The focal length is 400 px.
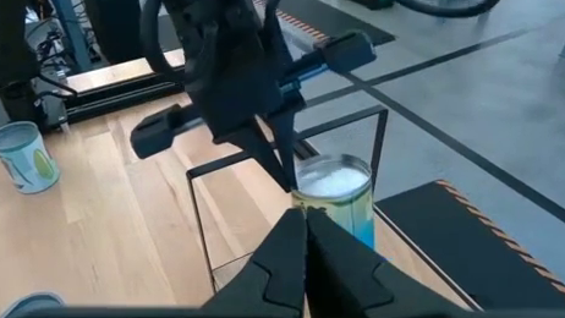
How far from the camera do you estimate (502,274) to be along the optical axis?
1413 millimetres

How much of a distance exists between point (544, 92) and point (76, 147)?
2.604 metres

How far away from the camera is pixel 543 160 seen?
6.282ft

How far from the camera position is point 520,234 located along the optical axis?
1.583 meters

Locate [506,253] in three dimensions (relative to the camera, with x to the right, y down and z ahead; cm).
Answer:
(82.2, 34.9, 148.1)

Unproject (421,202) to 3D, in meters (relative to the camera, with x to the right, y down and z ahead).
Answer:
(0.577, 0.182, 1.678)

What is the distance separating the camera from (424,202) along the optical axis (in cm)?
167.8

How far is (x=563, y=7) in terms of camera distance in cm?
335.8

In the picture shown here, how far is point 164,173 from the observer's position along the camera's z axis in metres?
0.588

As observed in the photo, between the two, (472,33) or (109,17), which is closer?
(109,17)

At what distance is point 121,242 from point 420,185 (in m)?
1.542

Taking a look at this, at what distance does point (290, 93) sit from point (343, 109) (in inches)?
80.35

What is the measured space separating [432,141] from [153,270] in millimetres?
1837

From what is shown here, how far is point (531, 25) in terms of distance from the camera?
3136mm

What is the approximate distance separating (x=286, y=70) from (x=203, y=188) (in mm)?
328

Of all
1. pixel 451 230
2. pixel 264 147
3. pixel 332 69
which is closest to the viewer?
pixel 332 69

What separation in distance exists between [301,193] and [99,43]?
269.0cm

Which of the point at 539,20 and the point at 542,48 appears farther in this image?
the point at 539,20

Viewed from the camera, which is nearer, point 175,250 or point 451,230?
point 175,250

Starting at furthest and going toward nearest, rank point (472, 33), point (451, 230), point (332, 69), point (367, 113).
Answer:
point (472, 33)
point (451, 230)
point (367, 113)
point (332, 69)

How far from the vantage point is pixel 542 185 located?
1.792 meters

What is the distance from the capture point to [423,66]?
266.3cm

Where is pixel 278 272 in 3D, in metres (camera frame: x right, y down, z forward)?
(-0.001, 0.020, 0.069)
